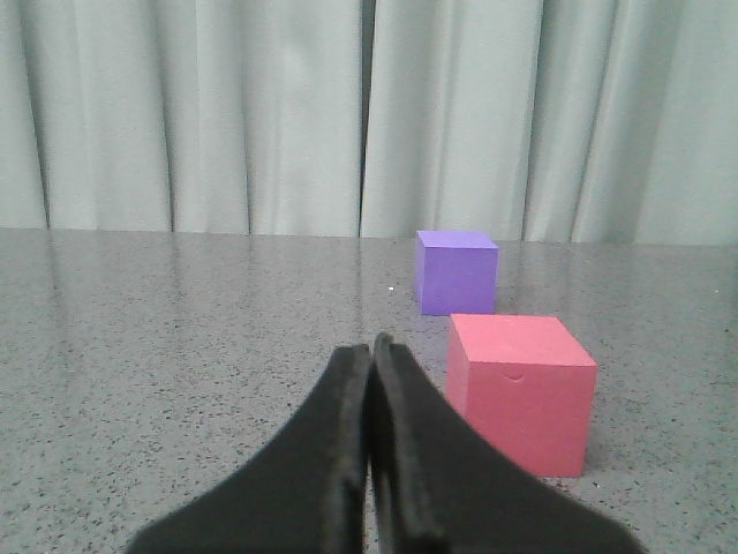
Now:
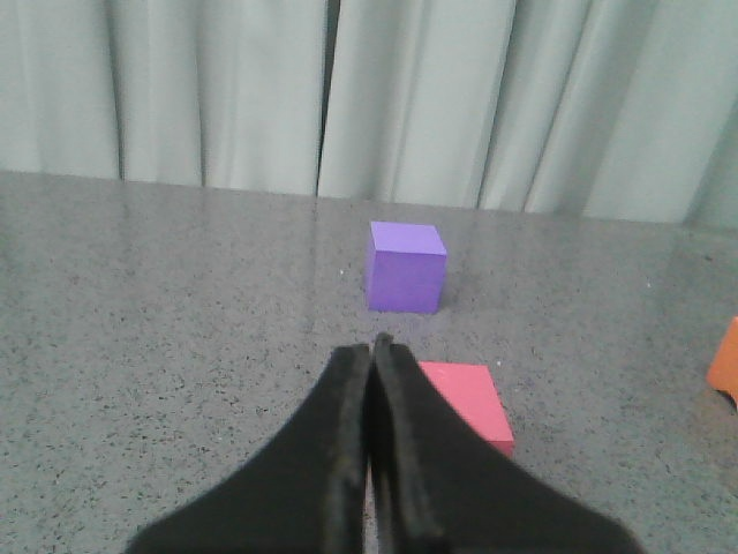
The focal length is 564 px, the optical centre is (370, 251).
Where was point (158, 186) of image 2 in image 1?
[207, 236]
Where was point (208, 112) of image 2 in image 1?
[254, 162]
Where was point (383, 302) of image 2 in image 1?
[436, 305]
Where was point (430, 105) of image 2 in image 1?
[466, 140]
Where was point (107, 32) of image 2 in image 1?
[163, 94]
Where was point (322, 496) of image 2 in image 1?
on the gripper
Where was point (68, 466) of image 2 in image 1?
[122, 436]
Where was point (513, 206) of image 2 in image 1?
[559, 237]
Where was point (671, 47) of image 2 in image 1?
[699, 68]
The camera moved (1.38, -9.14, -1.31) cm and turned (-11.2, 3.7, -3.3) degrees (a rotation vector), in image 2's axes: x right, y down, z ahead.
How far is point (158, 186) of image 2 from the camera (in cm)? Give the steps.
In image 1: (207, 236)
Lens distortion: small
With the camera's turn undone = (207, 236) rotated by (11.2, -3.7, 3.3) degrees = (166, 111)
Shift in y = 111 − 186 = -75 px
Pixels from centre = 111 − 251 = -140 px
Depth = (focal length × move down − pixels from centre × move ahead) / shift = (564 × (-9.14) − (-140) × (-1.31)) / (-75) = (-5154.96 − 183.4) / (-75) = -5338.36 / (-75) = 71.2 cm
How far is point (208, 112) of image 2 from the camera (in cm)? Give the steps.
In image 1: (254, 162)
Lens distortion: small
With the camera's turn undone = (254, 162) rotated by (11.2, -3.7, 3.3) degrees = (217, 33)
Shift in y = 33 − 112 = -79 px
Pixels from centre = 33 − 251 = -218 px
Depth = (focal length × move down − pixels from centre × move ahead) / shift = (564 × (-9.14) − (-218) × (-1.31)) / (-79) = (-5154.96 − 285.58) / (-79) = -5440.54 / (-79) = 68.9 cm
